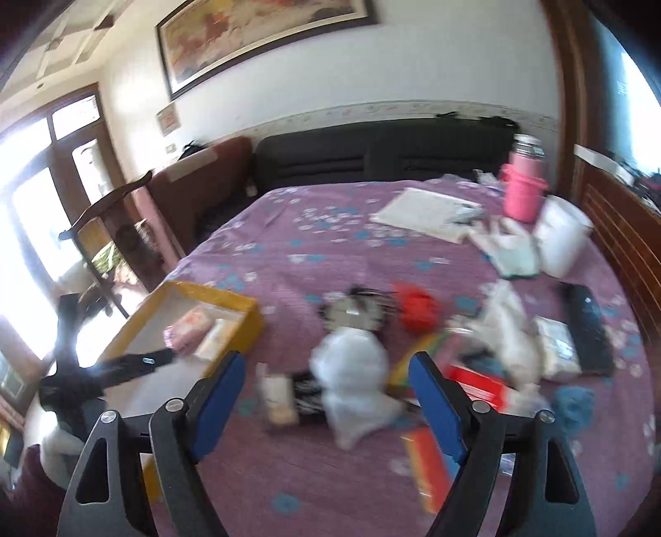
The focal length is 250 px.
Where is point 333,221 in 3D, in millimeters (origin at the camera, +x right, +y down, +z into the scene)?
(15, -138, 540)

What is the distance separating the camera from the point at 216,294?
36.0 cm

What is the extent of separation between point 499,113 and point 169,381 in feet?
6.42

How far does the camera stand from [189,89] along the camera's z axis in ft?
4.93

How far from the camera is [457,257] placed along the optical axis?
0.37 m

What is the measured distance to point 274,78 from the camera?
136.0 cm

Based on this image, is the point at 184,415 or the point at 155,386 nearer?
the point at 184,415

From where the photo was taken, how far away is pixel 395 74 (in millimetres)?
1152

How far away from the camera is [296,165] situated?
1542 millimetres

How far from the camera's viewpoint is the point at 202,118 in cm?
168.9

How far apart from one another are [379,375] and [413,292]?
136 millimetres

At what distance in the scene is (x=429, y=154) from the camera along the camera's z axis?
4.043ft

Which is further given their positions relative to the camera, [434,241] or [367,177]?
[367,177]

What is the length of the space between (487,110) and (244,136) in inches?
70.56

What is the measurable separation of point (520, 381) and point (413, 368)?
0.18 metres

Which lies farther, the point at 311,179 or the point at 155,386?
the point at 311,179

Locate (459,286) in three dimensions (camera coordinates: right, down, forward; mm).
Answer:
(189, 3, 325)

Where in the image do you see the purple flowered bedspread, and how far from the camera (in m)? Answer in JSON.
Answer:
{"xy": [331, 231], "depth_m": 0.505}
